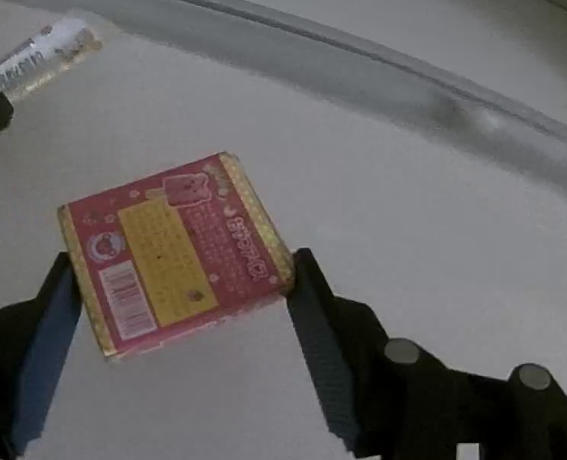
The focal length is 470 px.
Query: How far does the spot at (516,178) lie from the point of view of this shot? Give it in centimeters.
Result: About 20 cm.
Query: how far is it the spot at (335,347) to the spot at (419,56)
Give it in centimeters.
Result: About 19 cm.
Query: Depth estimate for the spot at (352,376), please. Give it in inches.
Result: About 3 in.
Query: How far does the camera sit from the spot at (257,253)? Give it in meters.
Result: About 0.13 m.
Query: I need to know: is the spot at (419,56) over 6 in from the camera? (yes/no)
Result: Yes.
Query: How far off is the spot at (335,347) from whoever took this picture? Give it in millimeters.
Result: About 97 mm.
